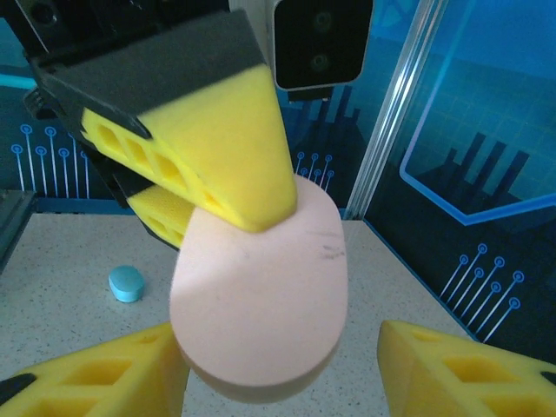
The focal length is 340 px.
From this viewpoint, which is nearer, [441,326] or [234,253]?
[234,253]

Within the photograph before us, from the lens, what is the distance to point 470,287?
2.005 ft

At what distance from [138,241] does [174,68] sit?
0.56 metres

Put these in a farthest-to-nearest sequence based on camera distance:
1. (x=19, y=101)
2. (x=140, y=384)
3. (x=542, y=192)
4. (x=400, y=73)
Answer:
(x=400, y=73)
(x=19, y=101)
(x=542, y=192)
(x=140, y=384)

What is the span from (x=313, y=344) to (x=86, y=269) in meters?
0.54

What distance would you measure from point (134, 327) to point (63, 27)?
41.7cm

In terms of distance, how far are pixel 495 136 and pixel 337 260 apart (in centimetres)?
63.2

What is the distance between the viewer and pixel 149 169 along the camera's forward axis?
94 millimetres

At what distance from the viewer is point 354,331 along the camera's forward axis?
1.722 feet

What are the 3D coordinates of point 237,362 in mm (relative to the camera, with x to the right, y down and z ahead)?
(-8, 30, 67)

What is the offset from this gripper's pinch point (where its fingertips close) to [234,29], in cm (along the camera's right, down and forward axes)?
(-1.4, -8.5, 0.1)

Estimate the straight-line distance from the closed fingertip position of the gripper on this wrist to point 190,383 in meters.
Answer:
0.36

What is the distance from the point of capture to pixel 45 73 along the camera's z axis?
93 mm

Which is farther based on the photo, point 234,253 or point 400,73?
point 400,73

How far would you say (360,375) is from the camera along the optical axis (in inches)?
17.95

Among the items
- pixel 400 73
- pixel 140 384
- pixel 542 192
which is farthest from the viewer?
pixel 400 73

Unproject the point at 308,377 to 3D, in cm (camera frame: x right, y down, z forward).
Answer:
(0.6, 3.4, 7.0)

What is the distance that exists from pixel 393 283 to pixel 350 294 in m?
0.11

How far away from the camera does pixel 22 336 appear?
0.40 m

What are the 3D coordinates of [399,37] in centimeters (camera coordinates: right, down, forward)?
(25.6, -37.2, 72.1)

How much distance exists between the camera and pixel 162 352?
7.3 cm

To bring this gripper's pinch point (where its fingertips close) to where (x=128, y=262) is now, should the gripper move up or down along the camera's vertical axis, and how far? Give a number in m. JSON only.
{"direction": "down", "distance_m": 0.047}

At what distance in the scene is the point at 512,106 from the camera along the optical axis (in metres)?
0.55

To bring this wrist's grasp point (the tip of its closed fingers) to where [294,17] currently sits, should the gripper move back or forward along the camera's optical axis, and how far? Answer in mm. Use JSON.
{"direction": "forward", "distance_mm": 40}

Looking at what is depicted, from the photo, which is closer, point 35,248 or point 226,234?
point 226,234

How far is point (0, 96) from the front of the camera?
56.0 centimetres
